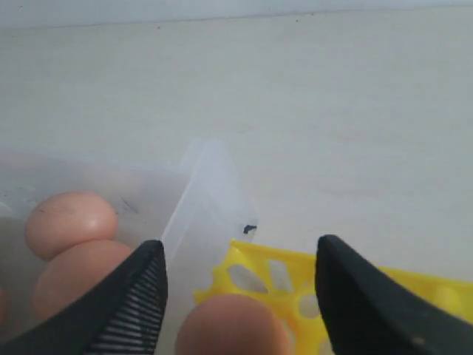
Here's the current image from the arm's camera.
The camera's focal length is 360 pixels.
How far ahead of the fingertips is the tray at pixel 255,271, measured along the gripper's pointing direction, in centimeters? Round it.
6 cm

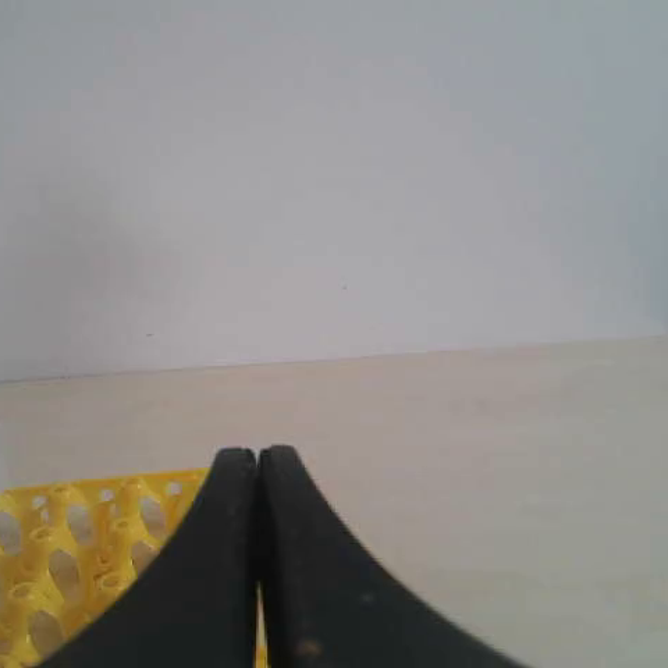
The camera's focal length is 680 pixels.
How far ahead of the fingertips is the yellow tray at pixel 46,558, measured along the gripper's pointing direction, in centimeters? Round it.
21 cm

